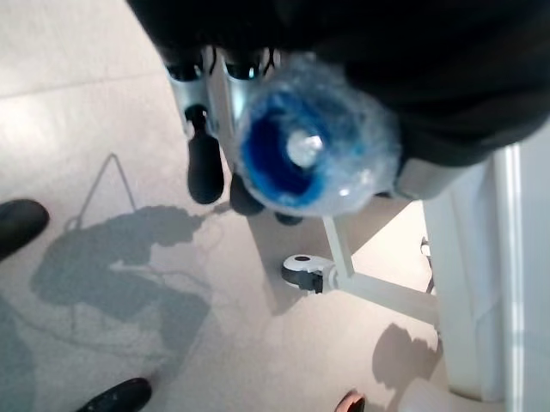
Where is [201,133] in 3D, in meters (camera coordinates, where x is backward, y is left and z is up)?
(-0.118, 0.035, 0.038)

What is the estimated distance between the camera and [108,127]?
0.494 metres

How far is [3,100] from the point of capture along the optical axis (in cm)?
41.6

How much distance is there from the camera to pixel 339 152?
0.076 metres

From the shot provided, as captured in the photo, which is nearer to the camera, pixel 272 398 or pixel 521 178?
pixel 521 178

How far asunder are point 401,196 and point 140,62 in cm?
61.0

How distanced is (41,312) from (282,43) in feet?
1.914

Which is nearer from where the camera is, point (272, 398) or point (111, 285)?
point (111, 285)

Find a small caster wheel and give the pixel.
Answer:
(302, 272)

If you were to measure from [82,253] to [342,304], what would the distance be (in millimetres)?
689

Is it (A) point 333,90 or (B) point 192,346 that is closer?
(A) point 333,90

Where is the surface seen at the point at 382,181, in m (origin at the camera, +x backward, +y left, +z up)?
(-0.084, -0.032, 0.012)

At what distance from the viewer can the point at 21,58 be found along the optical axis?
426 mm

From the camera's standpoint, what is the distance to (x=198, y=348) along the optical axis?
23.26 inches

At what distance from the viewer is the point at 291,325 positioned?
2.406 ft

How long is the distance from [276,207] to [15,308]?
1.837 feet

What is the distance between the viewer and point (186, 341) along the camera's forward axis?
577 millimetres

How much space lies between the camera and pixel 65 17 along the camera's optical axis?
458 mm
